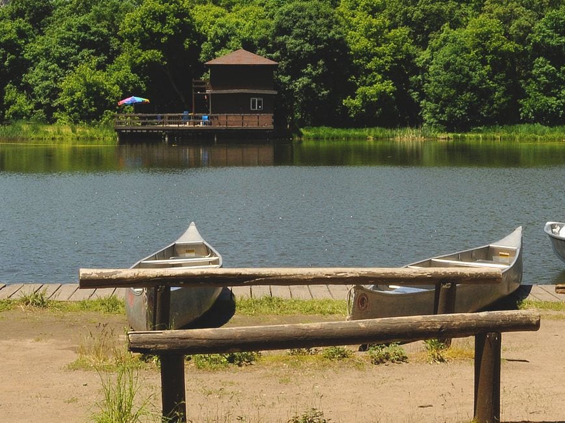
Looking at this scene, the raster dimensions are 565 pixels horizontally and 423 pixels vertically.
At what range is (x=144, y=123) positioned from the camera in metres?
69.5

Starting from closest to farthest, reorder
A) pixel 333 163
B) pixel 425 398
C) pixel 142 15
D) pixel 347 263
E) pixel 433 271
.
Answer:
pixel 425 398
pixel 433 271
pixel 347 263
pixel 333 163
pixel 142 15

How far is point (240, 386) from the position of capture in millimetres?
8409

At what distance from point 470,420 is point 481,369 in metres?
0.48

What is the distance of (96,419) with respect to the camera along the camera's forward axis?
6885mm

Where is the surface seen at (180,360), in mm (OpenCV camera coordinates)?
(-664, 976, 6407)

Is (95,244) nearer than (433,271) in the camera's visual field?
No

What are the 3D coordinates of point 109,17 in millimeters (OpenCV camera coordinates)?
(-14026, -15693, 79080)

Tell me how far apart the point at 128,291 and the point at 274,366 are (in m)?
2.99

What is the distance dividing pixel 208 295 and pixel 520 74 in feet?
225

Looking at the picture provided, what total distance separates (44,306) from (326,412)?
638 centimetres

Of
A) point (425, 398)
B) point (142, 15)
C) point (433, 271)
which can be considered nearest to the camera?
point (425, 398)

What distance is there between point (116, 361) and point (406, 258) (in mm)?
11197

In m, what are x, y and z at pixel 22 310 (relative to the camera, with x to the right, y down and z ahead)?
(-3.41, 1.30, 12.74)

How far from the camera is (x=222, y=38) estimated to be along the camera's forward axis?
3021 inches

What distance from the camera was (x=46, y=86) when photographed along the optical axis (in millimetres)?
73732

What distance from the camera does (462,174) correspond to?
40045mm

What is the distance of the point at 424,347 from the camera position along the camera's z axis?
10491 mm

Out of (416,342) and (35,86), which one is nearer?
(416,342)

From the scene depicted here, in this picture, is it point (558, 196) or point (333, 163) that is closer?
point (558, 196)

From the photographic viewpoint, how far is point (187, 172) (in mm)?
42160

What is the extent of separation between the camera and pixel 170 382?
6421 millimetres

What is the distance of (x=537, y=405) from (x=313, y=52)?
67.5 m
